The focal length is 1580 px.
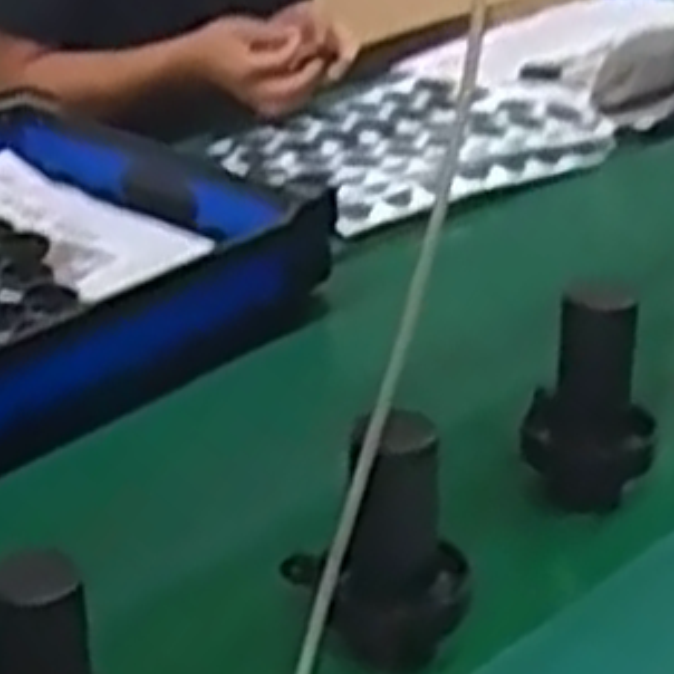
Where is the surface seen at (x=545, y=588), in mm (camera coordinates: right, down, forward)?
(150, 181, 1139)

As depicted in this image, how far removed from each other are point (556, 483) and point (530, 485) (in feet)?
0.067

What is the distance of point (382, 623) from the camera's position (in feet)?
3.248

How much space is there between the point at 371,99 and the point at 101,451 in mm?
857

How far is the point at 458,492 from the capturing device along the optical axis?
1.178 metres

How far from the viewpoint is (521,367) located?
1291 mm

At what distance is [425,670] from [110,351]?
41.9 centimetres

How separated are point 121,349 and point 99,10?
772 millimetres

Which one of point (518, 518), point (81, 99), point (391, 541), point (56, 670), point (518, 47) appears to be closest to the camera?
point (56, 670)

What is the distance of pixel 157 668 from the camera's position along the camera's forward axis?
958mm

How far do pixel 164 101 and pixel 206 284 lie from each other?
2.013 ft

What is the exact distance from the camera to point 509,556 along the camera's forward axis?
1.149 m

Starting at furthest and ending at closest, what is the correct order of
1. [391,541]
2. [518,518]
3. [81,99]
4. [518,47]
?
[518,47], [81,99], [518,518], [391,541]

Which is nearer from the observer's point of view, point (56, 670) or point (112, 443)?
point (56, 670)

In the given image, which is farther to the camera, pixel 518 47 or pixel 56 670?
pixel 518 47

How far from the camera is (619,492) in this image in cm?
119.7

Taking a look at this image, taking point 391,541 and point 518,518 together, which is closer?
point 391,541

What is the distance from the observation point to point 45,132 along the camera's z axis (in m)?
1.729

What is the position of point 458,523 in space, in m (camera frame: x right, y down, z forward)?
(0.088, 0.136, 1.153)

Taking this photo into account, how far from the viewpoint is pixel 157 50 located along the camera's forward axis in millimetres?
1940

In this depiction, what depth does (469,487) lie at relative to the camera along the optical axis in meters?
1.187

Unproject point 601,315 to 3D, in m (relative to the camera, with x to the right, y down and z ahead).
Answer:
(0.194, -0.015, 1.179)

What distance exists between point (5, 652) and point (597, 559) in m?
0.519
